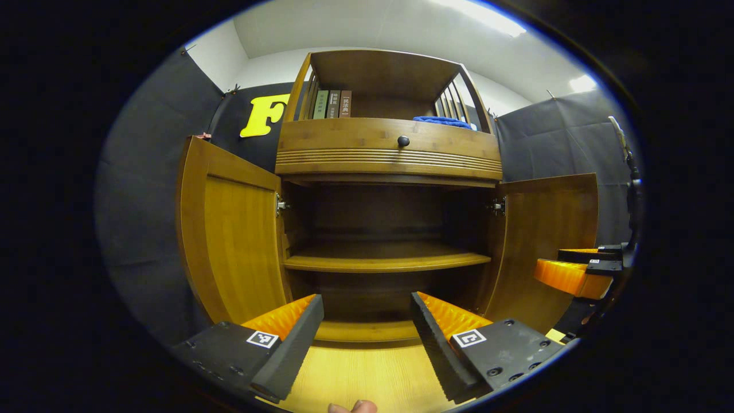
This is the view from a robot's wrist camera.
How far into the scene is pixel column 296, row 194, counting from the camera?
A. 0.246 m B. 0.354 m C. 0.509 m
C. 0.509 m
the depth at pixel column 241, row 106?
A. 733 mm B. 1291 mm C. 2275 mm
A. 733 mm
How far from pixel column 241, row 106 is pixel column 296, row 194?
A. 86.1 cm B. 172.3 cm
A. 86.1 cm
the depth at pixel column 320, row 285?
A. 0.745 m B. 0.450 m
A. 0.745 m
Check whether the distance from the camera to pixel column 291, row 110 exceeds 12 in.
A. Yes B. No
A. Yes
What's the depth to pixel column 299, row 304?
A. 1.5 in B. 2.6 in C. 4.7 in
C. 4.7 in
